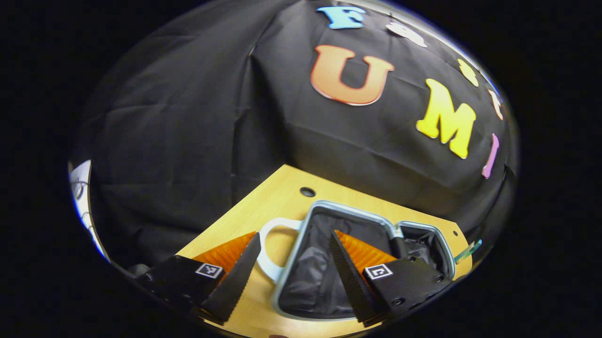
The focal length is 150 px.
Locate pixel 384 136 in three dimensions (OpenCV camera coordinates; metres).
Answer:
(0.307, -0.146, 0.468)

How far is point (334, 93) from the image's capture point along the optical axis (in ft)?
1.534

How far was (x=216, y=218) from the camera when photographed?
63.9 centimetres

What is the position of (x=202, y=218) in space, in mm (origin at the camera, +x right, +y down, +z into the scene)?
(-466, 256, 585)

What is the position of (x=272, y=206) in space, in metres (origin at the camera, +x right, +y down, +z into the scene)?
(-0.065, 0.092, 0.340)

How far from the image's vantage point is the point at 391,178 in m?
0.507

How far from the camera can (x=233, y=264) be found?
0.250 feet

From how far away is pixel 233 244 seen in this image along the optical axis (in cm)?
10.4

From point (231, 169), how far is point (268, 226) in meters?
0.471

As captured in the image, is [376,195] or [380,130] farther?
[376,195]

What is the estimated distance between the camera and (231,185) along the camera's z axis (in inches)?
25.25

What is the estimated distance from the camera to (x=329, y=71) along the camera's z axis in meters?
0.441

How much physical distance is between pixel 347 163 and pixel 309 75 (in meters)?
0.411

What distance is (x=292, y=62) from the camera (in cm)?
43.7

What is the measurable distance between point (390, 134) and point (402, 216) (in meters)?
0.351

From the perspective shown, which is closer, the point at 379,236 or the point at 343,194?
the point at 379,236

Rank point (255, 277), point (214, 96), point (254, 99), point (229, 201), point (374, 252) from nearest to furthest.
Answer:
point (374, 252)
point (255, 277)
point (214, 96)
point (254, 99)
point (229, 201)

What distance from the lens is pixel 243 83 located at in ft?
1.520

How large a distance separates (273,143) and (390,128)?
1.509 ft

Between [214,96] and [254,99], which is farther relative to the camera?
[254,99]

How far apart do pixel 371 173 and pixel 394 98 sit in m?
0.344

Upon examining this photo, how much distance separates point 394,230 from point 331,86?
551 millimetres

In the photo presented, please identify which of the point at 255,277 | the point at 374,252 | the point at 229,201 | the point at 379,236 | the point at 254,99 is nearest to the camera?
the point at 374,252
